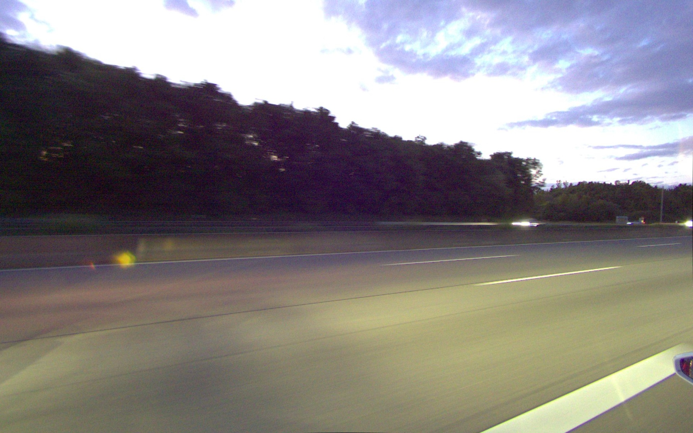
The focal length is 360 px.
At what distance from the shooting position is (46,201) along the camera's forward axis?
29.9 m

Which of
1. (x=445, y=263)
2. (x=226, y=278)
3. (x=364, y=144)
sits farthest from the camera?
(x=364, y=144)

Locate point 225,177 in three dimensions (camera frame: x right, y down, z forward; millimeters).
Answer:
(-12739, -4106, 36735)

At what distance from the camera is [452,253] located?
47.8 feet

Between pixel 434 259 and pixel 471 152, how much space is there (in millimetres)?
50739

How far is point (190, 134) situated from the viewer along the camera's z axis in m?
34.3

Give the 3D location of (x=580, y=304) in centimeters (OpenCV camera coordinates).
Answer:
(413, 146, 634)

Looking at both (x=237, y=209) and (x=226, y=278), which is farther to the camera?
(x=237, y=209)

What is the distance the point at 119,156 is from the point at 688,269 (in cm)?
3732

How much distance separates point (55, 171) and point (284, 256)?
29.3 m

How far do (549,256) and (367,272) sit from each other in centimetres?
866

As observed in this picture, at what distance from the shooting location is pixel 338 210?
44.6 meters

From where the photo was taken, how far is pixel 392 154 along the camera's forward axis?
46942mm

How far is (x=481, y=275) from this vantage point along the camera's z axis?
364 inches

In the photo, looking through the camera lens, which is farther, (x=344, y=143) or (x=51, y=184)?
(x=344, y=143)

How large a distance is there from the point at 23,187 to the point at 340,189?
2932 centimetres

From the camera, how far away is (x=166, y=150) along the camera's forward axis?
105ft

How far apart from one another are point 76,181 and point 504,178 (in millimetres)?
59008

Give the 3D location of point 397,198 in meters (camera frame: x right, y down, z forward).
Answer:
(6.70, -2.71, 48.70)

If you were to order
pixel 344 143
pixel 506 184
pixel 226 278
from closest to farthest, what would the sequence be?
pixel 226 278
pixel 344 143
pixel 506 184

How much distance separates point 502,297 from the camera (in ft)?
22.3

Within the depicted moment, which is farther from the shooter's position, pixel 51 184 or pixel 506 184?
pixel 506 184

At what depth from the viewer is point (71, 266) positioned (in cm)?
1003
